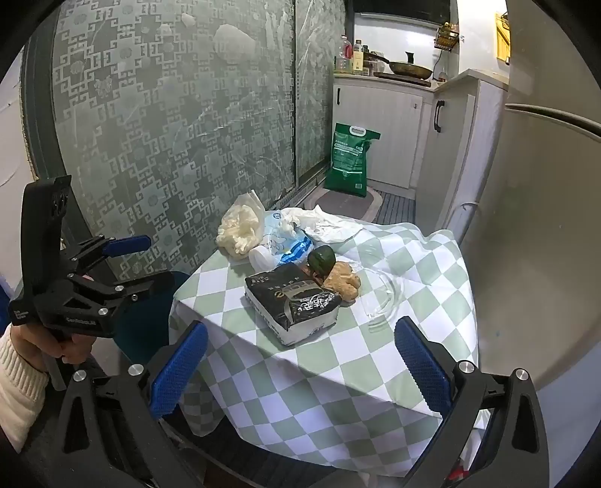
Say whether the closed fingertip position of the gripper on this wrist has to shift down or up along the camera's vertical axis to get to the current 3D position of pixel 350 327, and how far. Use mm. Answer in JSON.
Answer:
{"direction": "down", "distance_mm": 27}

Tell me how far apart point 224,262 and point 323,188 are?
123.1cm

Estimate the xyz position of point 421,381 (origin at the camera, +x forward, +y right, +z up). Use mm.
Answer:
(77, 51, -54)

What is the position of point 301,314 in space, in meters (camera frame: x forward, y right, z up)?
(0.163, 0.001, -0.044)

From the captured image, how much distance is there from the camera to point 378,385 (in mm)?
136

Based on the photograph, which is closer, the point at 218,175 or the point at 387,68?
the point at 218,175

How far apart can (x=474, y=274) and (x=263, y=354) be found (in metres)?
0.421

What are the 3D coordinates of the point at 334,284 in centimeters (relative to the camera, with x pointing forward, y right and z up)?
(20.7, 3.1, -2.8)

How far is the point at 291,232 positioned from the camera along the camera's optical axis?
0.252 m

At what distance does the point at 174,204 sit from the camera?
19.97 inches

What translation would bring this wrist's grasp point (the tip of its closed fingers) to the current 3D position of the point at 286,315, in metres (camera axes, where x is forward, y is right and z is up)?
(0.032, -0.011, -0.008)

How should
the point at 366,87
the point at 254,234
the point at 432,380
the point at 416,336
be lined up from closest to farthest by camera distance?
the point at 432,380, the point at 416,336, the point at 254,234, the point at 366,87

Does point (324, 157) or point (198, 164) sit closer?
point (198, 164)

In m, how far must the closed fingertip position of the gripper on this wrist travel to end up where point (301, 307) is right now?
0.037

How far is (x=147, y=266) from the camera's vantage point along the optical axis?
0.476 meters

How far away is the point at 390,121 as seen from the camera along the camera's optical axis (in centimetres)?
109.2

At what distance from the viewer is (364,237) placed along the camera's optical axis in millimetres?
267

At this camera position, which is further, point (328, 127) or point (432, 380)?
point (328, 127)

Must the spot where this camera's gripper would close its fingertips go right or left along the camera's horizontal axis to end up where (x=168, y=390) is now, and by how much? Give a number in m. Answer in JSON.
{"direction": "left", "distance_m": 0.052}

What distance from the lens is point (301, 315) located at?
0.162 metres

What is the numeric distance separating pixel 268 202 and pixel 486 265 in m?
0.810

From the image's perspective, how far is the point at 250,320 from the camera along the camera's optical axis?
18.6cm

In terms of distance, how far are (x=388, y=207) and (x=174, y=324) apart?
126.0 cm

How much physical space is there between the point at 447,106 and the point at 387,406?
0.835 metres

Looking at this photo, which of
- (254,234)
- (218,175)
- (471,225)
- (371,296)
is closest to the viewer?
(371,296)

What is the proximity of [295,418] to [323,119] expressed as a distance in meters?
1.477

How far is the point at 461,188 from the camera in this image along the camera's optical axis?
423 millimetres
